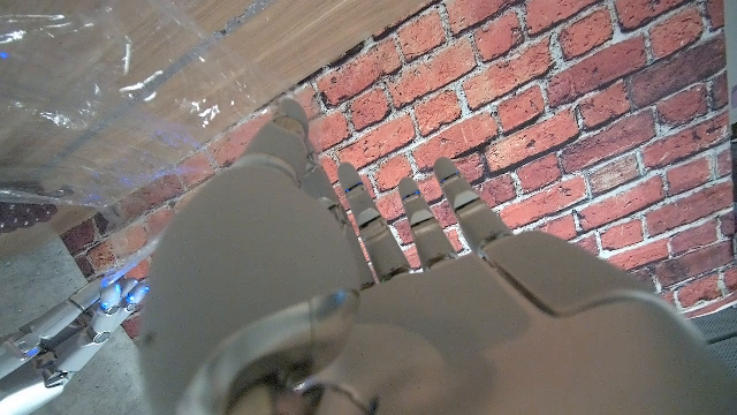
(1) How far is the point at x=647, y=103 from me, looking through this camera?
a. 12 centimeters
b. 32 centimeters
c. 51 centimeters
d. 20 centimeters
Solution: c.
(2) How far is the wrap located at x=104, y=80 from me, looking through this camera?
a. 27 centimeters
b. 51 centimeters
c. 97 centimeters
d. 14 centimeters
Solution: a.
(3) How far is the point at x=456, y=110 from me, looking through this camera?
a. 54 centimeters
b. 89 centimeters
Solution: a.
(4) How far is the point at x=101, y=349 from me, looking through this camera?
a. 147 centimeters
b. 21 centimeters
c. 76 centimeters
d. 40 centimeters
Solution: c.
(5) How far is the point at x=518, y=43 from me, looking through this camera?
a. 11 centimeters
b. 111 centimeters
c. 23 centimeters
d. 51 centimeters
Solution: d.
(6) How far is the point at x=462, y=151 from me, looking through this camera?
a. 194 centimeters
b. 56 centimeters
c. 128 centimeters
d. 85 centimeters
Solution: b.
